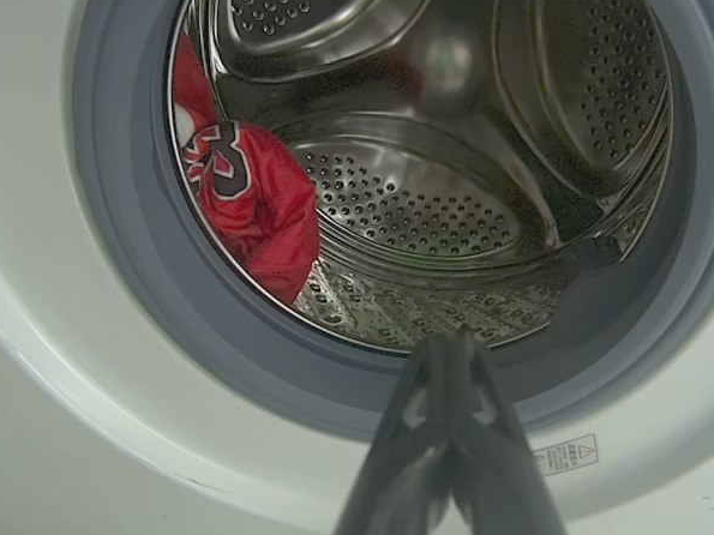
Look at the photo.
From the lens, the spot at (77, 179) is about 13.6 inches away.
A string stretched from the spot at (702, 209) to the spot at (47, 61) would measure 13.0 inches.
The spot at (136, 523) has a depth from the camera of 17.8 inches.
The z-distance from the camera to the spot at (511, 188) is 28.0 inches.
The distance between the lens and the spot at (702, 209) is 11.0 inches.
